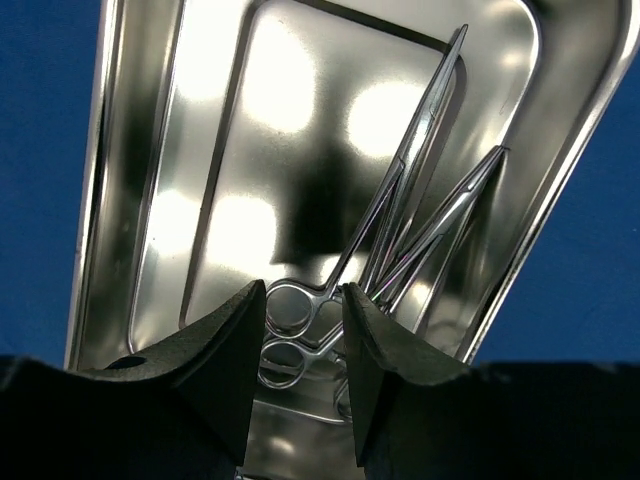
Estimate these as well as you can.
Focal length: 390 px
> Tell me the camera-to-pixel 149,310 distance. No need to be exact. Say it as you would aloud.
Twenty centimetres
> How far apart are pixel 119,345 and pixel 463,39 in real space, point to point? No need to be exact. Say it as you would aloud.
Twenty-one centimetres
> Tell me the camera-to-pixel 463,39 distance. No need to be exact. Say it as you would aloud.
Fifteen centimetres
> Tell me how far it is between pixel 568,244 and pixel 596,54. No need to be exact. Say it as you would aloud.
Nine centimetres
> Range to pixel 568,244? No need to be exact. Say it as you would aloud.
Eighteen centimetres
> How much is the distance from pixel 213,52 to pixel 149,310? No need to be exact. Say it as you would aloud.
Thirteen centimetres
